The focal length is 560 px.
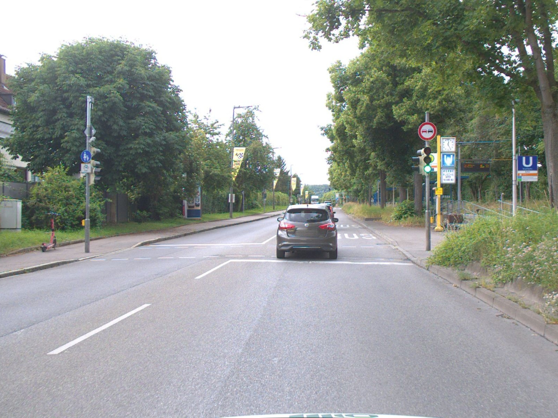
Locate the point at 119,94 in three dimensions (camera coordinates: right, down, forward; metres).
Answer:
(-8.31, -5.72, 29.72)

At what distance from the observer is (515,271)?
9.07 m

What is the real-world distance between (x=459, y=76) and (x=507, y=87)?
4.45 ft

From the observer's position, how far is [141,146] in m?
28.8

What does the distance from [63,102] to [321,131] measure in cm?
2481

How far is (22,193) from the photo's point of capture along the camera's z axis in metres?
25.6

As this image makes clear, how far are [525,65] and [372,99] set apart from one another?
20.9 meters

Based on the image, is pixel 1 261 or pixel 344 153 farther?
pixel 344 153

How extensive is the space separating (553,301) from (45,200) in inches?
888

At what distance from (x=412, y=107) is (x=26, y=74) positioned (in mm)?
20879

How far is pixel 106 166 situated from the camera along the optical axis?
2978 centimetres

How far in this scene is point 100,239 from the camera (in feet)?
81.6

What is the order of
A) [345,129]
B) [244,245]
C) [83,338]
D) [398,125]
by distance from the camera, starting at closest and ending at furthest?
[83,338] → [244,245] → [398,125] → [345,129]

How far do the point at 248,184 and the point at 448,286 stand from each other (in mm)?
64090

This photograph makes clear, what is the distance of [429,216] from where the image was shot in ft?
114

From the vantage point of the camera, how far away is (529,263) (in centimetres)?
833

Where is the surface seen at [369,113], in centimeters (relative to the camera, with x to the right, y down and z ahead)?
(520, -520, 3202)

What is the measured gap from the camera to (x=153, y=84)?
30.4 meters

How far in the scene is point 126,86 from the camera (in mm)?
28797

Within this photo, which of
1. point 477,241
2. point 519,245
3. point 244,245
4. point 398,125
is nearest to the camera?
point 519,245

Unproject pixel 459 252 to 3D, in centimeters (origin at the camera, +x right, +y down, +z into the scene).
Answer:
(403, 92, 1245)

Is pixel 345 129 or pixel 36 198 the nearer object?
pixel 36 198

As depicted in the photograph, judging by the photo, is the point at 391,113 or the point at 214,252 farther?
the point at 391,113
